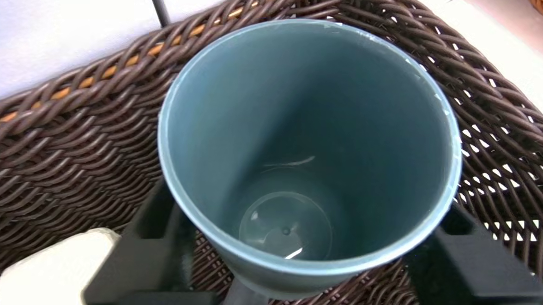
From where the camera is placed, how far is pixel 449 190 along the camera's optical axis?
6.7 cm

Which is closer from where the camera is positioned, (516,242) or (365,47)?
(365,47)

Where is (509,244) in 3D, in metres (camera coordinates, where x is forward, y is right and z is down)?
(0.150, 0.120, 0.047)

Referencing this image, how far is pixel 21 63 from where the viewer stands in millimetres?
111

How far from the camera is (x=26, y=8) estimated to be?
101 mm

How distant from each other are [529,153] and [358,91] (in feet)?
0.311

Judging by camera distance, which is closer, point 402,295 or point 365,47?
point 365,47

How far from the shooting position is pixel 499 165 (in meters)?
0.146

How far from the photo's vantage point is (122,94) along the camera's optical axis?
130 mm

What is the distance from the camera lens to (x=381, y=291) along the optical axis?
18.2 centimetres

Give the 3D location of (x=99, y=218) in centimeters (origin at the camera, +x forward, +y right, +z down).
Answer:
(17.9, -10.5, 4.0)

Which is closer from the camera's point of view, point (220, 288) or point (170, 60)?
point (170, 60)

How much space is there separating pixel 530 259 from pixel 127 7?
21.2 centimetres

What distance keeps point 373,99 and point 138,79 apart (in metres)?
0.096

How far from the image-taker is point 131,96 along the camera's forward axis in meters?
0.134

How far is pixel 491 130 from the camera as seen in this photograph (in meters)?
0.143

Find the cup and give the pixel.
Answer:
(310, 141)
